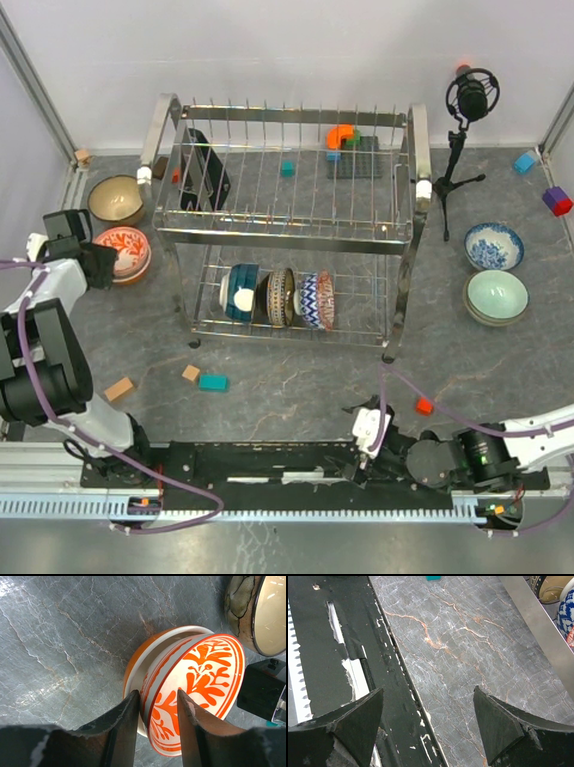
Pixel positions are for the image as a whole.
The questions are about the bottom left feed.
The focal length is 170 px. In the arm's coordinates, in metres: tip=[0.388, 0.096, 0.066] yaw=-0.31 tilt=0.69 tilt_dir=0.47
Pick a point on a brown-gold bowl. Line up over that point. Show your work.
Brown-gold bowl: pixel (282, 607)
Where the gripper would land: (132, 671)
Gap right in the picture ≈ 0.191 m
Gap up in the picture ≈ 0.064 m
Picture right, in the arm's axes = (cos(yaw), sin(yaw)) = (cos(-0.31), sin(-0.31)) = (0.952, -0.305)
Picture up, in the arm's axes = (-sin(yaw), cos(yaw)) = (0.305, 0.952)
Move = gap right · picture right + gap up · picture up = 0.191 · (0.952, -0.305) + 0.064 · (0.305, 0.952) = (0.201, 0.003) m
New position = tip + move = (0.388, 0.096) + (0.201, 0.003) = (0.589, 0.099) m
Distance to move = √(0.201² + 0.003²) = 0.201 m
Already lined up (within 0.02 m)? 0.201 ≥ 0.02, so no
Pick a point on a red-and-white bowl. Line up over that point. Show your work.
Red-and-white bowl: pixel (203, 667)
Where the gripper would land: (132, 671)
Gap right in the picture ≈ 0.060 m
Gap up in the picture ≈ 0.009 m
Picture right, in the arm's axes = (cos(yaw), sin(yaw)) = (cos(-0.31), sin(-0.31)) = (0.952, -0.305)
Picture up, in the arm's axes = (-sin(yaw), cos(yaw)) = (0.305, 0.952)
Move = gap right · picture right + gap up · picture up = 0.060 · (0.952, -0.305) + 0.009 · (0.305, 0.952) = (0.060, -0.010) m
New position = tip + move = (0.388, 0.096) + (0.060, -0.010) = (0.448, 0.086) m
Distance to move = √(0.060² + (-0.010)²) = 0.061 m
Already lined up (within 0.02 m)? 0.061 ≥ 0.02, so no
